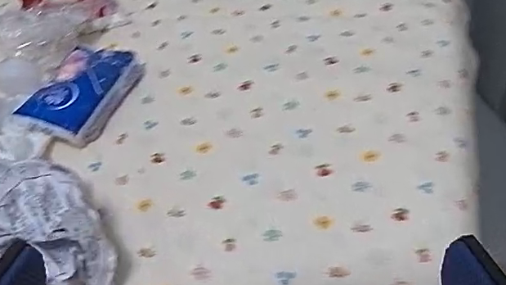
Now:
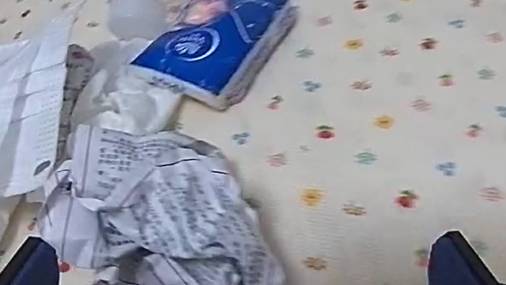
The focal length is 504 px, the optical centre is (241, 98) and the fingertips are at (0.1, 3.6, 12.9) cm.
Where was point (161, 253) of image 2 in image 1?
[29, 241]
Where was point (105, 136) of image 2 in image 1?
out of view
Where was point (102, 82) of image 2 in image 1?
out of view
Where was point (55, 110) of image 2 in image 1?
out of view
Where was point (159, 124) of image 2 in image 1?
[34, 158]
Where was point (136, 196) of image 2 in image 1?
[8, 199]
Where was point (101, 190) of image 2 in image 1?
out of view
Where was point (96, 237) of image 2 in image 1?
out of view
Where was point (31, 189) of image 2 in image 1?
out of view
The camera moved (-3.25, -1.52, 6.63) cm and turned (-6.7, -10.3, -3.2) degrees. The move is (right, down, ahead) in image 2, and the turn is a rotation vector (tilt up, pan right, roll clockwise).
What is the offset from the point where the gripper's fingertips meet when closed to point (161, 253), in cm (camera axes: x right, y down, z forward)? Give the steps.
Same point in image 1: (29, 241)
Lens distortion: too large to triangulate
Depth ≈ 14.8 cm
Right of the camera ≈ -2.5 cm
Down from the camera ≈ 4.7 cm
From the fingertips = (right, down, depth) − fingertips = (-2.5, 4.7, 14.8) − (0.1, 3.6, 12.9) = (-2.6, 1.1, 1.9) cm
If I closed now, would that point be between the fingertips? no
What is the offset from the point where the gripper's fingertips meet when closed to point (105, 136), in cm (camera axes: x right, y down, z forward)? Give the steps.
Same point in image 1: out of view, so can't triangulate
Depth ≈ 16.6 cm
Right of the camera = (x − centre x) × depth / focal length = (105 − 241) × 16.6 / 504 = -4.5 cm
Down from the camera = (y − centre y) × depth / focal length = (136 − 98) × 16.6 / 504 = 1.3 cm
From the fingertips = (right, down, depth) − fingertips = (-4.5, 1.3, 16.6) − (0.1, 3.6, 12.9) = (-4.6, -2.3, 3.7) cm
If I closed now, would that point be between the fingertips? no
